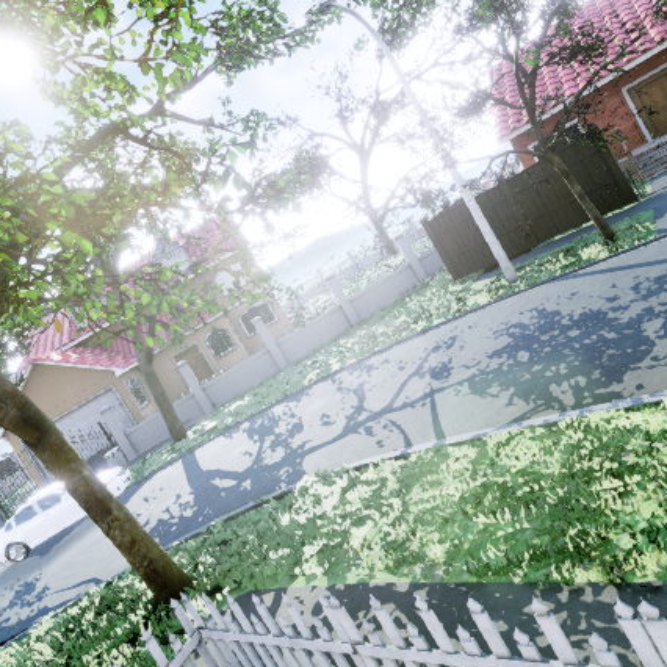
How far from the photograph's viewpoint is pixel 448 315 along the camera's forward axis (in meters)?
15.2

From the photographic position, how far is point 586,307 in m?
10.1

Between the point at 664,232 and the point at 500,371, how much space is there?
5.90m

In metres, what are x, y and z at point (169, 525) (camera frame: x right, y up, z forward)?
(-3.70, -4.25, 11.37)

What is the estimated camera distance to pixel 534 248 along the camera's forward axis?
674 inches

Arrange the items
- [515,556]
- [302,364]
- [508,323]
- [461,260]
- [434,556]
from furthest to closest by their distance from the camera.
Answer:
1. [302,364]
2. [461,260]
3. [508,323]
4. [434,556]
5. [515,556]

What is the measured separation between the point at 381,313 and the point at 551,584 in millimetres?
17144

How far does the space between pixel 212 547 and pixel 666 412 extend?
7.15m

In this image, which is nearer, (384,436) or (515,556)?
(515,556)

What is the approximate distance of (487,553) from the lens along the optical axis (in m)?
5.17

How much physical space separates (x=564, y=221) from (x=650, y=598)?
47.1 feet

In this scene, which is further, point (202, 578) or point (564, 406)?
point (202, 578)

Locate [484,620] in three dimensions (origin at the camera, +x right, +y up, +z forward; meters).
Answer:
(0.85, -1.62, 3.04)

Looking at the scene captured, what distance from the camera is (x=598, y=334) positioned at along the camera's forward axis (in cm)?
873

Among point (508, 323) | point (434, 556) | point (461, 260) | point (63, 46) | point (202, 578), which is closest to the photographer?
point (434, 556)

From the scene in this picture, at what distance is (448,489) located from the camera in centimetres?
675

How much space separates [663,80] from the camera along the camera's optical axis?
17.9 metres

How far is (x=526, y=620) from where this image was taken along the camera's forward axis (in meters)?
4.31

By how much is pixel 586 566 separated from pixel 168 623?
562 cm

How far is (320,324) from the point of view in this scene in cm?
2209

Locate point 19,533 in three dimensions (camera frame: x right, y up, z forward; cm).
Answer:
(-978, -614, 1550)

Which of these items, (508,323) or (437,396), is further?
(508,323)

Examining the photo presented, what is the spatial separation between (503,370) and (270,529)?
16.3ft
